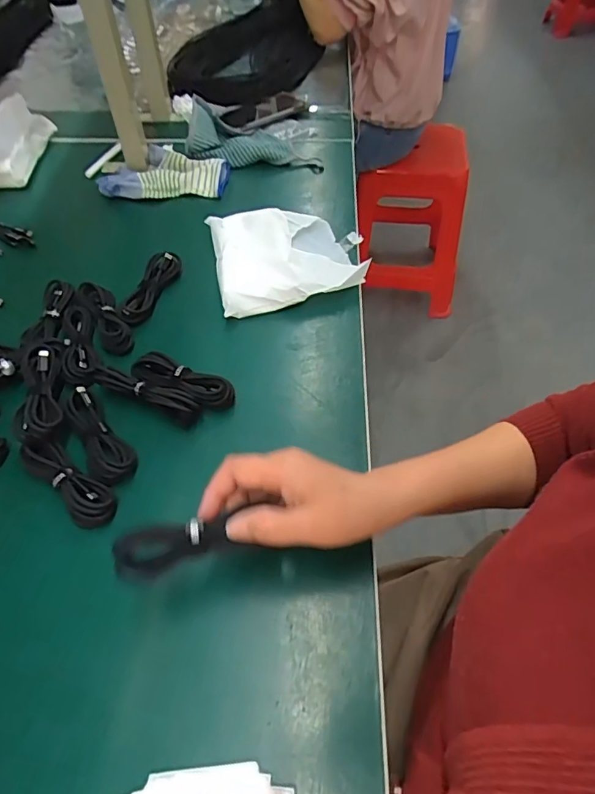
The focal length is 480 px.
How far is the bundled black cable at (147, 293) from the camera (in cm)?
56.0
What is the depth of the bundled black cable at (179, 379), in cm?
47.5
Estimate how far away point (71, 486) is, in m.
0.403
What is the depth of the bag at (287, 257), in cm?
59.1
